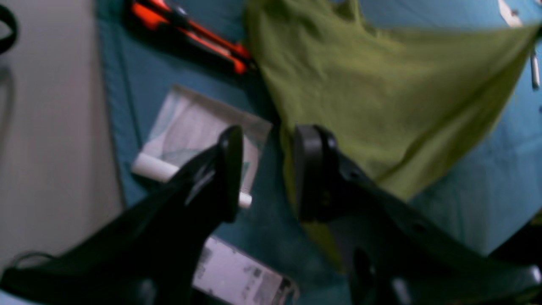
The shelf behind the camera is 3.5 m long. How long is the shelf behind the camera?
3.5 m
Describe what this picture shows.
A dark gripper reaches over a blue-green surface holding several household items, including fabric, a see-through packet and a tool.
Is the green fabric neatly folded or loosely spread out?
loosely spread out
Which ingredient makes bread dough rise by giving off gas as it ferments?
yeast
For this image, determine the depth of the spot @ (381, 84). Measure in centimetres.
31.6 centimetres.
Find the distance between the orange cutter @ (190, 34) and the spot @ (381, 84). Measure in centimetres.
24.9 centimetres.
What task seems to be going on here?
handling a piece of cloth
